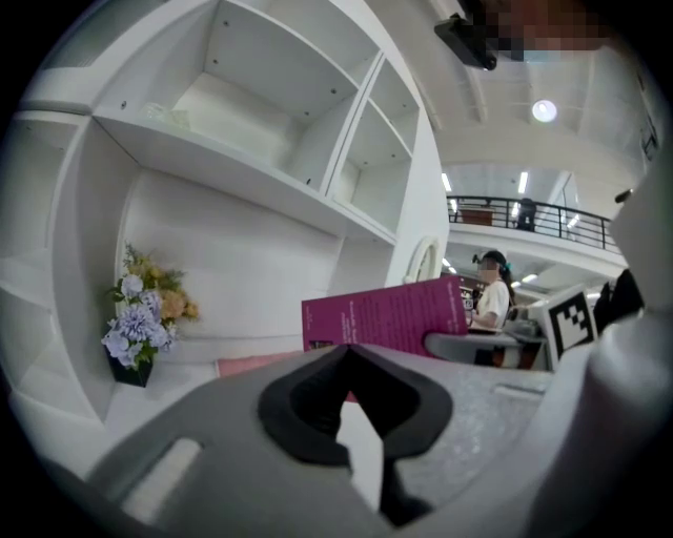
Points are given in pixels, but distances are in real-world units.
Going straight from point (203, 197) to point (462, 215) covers 446.9 centimetres.
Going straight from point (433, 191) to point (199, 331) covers 185.5 centimetres.
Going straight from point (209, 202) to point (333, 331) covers 43.6 centimetres.
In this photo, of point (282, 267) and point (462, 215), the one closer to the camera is point (282, 267).
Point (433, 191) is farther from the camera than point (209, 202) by 97.2 centimetres.
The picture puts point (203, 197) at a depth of 31.2 centimetres.
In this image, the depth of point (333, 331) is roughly 20.9 centimetres.
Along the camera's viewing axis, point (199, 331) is 36.2 centimetres out.
